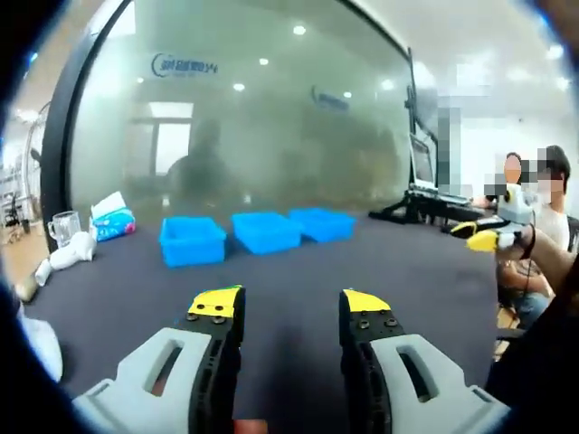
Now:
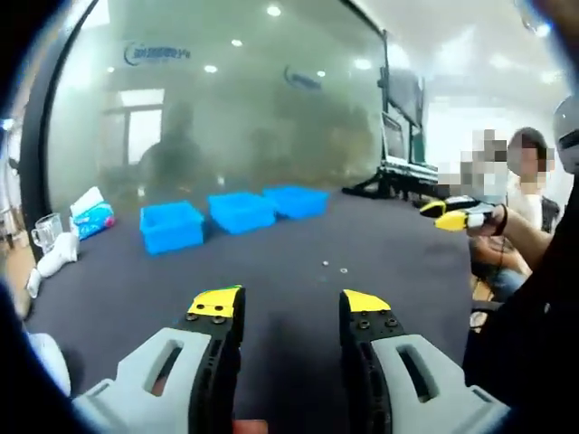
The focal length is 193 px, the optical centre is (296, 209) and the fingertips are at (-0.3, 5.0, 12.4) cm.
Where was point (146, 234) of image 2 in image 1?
[164, 246]
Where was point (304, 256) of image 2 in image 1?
[327, 280]
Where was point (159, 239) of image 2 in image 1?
[179, 252]
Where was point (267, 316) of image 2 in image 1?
[277, 328]
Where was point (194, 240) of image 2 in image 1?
[215, 257]
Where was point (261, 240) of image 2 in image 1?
[285, 261]
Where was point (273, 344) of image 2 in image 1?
[280, 354]
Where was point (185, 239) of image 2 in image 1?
[205, 254]
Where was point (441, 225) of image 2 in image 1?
[471, 245]
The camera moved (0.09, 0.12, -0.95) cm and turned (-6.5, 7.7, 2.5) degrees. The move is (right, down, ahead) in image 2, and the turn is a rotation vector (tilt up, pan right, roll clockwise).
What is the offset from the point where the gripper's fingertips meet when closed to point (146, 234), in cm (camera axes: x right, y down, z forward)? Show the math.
Match in image 1: (164, 246)
Lens distortion: too large to triangulate
Depth by eye ≈ 24.1 cm
Right of the camera ≈ -24.5 cm
Down from the camera ≈ 4.1 cm
From the fingertips = (right, down, depth) - fingertips = (-24.5, 4.1, 24.1) - (-0.3, 5.0, 12.4) = (-24.2, -0.9, 11.7) cm
Between the fingers? no
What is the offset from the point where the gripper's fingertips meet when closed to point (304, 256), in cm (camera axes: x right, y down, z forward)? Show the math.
Match in image 1: (327, 280)
Lens distortion: small
Corrected for the turn = (327, 280) rotated by (6.5, -7.7, -2.5) degrees = (303, 254)
Shift in y = 254 - 256 = -2 px, too small to triangulate
Depth by eye ≈ 30.4 cm
Right of the camera ≈ 1.3 cm
Down from the camera ≈ 7.6 cm
From the fingertips = (right, down, depth) - fingertips = (1.3, 7.6, 30.4) - (-0.3, 5.0, 12.4) = (1.6, 2.6, 18.0) cm
Between the fingers? no
